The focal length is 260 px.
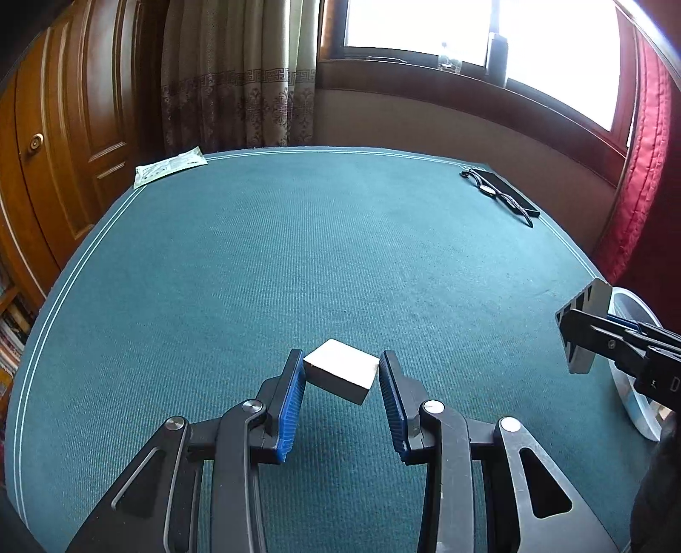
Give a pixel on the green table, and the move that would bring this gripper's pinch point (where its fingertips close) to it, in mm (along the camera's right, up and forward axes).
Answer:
(298, 255), offset (-36, 62, 95)

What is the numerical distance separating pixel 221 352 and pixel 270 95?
819 millimetres

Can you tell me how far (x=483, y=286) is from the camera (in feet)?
0.72

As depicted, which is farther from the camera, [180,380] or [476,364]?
[476,364]

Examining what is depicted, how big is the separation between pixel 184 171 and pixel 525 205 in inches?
23.83

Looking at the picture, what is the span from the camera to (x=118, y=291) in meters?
0.18

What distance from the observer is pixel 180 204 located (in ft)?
0.93

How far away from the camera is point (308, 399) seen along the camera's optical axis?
139 mm

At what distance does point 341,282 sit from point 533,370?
17.3 cm

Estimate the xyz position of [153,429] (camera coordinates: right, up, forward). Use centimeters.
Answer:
(-11.1, -8.4, 10.9)

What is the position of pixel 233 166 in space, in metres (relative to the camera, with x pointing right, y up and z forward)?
(-0.175, 0.197, 0.371)

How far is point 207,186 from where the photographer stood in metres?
0.32

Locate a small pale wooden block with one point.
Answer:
(343,374)

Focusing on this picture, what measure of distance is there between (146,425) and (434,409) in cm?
15.8

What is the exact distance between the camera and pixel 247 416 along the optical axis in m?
0.07

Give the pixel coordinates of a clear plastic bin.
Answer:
(639, 409)

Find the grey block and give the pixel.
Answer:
[596,299]

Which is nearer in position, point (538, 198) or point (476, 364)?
point (476, 364)

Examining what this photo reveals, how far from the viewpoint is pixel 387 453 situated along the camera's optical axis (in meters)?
0.12

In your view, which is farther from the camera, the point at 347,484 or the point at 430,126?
the point at 430,126

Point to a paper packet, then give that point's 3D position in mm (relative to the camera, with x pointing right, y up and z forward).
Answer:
(168, 169), at (-307, 211, 359)

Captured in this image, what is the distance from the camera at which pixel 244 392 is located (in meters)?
0.14
